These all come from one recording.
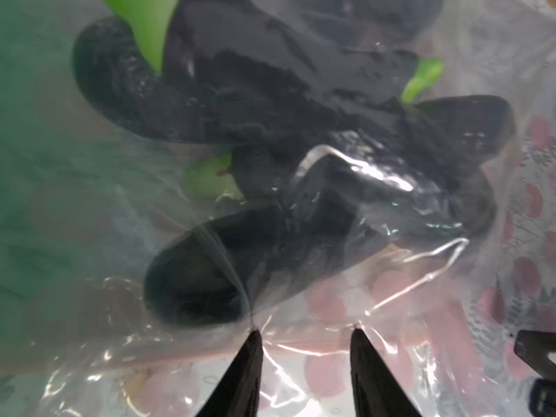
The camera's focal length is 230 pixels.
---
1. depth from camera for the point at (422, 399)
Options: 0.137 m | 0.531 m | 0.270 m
0.137 m
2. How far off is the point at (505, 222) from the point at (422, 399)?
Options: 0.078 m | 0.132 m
0.132 m
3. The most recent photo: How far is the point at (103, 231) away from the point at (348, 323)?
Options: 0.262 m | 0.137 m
0.137 m
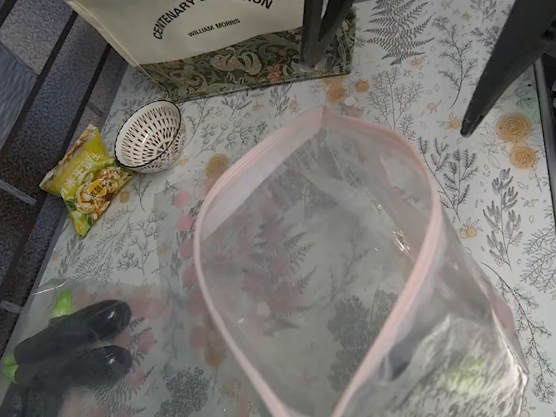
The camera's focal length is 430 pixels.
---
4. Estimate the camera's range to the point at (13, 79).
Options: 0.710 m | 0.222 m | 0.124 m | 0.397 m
0.710 m
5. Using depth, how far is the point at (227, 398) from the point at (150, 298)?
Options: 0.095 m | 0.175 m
0.175 m
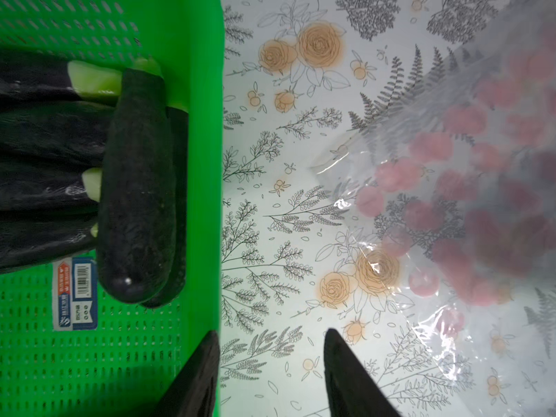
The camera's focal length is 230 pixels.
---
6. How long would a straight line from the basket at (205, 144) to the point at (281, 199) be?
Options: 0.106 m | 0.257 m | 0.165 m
0.106 m
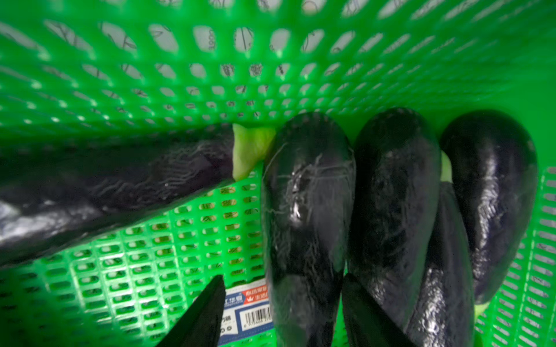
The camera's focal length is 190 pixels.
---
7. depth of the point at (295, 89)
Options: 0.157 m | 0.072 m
0.072 m
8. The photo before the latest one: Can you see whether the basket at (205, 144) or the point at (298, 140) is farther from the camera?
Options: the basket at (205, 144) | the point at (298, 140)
the point at (298, 140)
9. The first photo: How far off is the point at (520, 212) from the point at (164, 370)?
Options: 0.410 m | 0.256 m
0.256 m
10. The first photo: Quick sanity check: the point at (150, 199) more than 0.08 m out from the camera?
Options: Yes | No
Yes
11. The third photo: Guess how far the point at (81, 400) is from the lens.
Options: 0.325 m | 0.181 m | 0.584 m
0.181 m
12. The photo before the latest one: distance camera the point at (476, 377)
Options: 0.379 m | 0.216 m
0.216 m
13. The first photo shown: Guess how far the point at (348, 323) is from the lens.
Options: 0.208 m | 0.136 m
0.136 m
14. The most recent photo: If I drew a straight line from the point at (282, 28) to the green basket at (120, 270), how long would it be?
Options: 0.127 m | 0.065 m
0.127 m
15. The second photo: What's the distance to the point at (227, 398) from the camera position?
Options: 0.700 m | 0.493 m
0.493 m
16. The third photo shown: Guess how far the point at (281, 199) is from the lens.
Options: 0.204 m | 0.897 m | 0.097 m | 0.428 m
0.204 m
